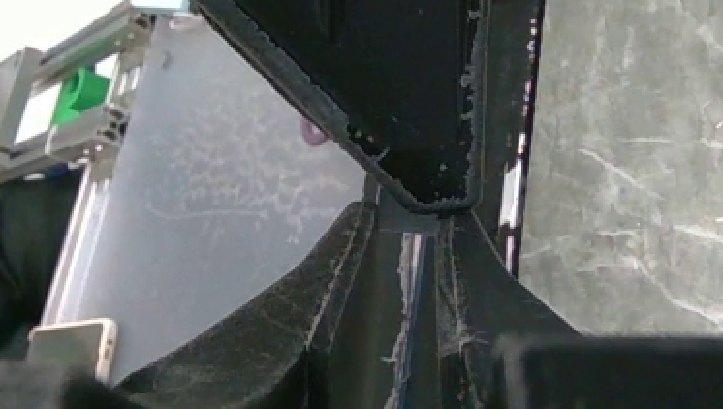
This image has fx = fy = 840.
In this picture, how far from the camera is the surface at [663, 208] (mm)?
about 341 millimeters

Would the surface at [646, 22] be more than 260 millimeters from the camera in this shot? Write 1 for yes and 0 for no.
1

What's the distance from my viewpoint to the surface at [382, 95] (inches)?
about 5.0 inches

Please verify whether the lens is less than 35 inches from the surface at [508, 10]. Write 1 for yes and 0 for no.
1

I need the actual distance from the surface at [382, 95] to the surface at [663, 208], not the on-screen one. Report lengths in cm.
about 24.7 centimeters

